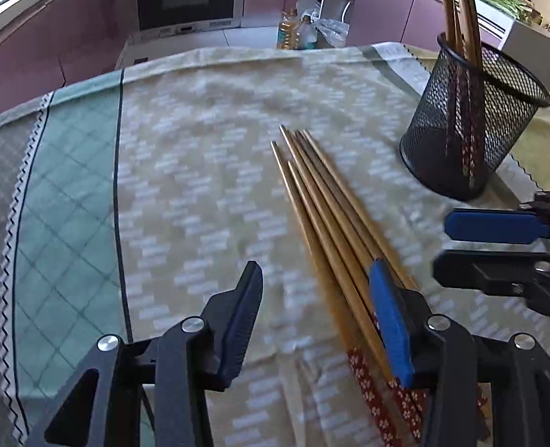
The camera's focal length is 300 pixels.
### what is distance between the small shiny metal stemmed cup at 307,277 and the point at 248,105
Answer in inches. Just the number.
no small shiny metal stemmed cup visible

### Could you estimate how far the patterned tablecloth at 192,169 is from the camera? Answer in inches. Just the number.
7.5

